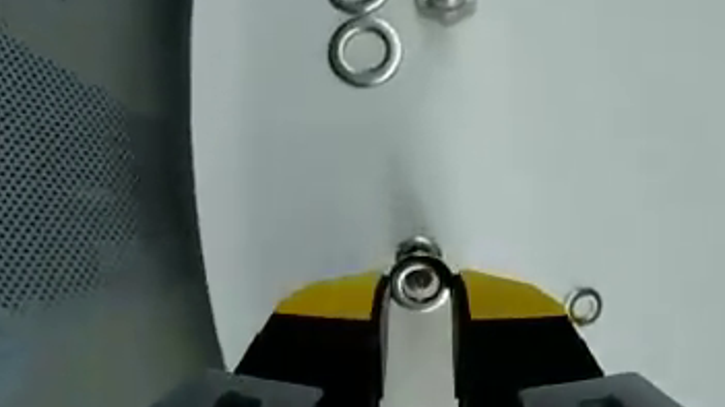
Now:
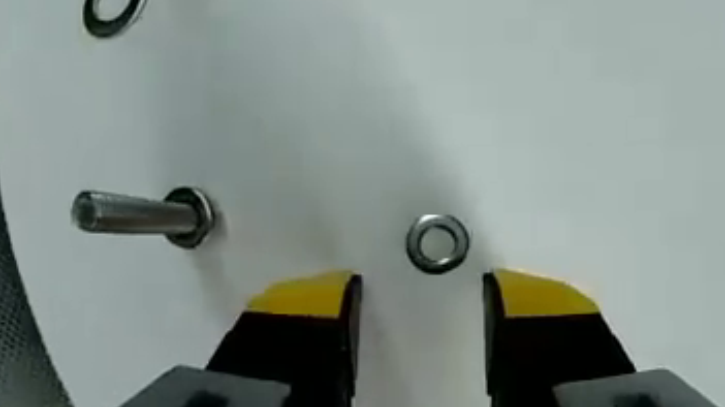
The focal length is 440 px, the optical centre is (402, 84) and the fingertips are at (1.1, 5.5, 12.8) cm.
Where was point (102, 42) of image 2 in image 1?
[345, 88]
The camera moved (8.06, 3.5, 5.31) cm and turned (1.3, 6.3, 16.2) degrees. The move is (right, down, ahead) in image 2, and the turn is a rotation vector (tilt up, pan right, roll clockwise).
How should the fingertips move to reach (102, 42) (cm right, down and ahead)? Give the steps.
Same point in image 1: (345, 88)
Lens distortion: too large to triangulate
Estimated depth ≈ 15.5 cm
Right of the camera ≈ -12.9 cm
Down from the camera ≈ -1.8 cm
From the fingertips = (right, down, depth) - fingertips = (-12.9, -1.8, 15.5) - (1.1, 5.5, 12.8) = (-14.0, -7.3, 2.7) cm
If I closed now, would that point be between the fingertips? no
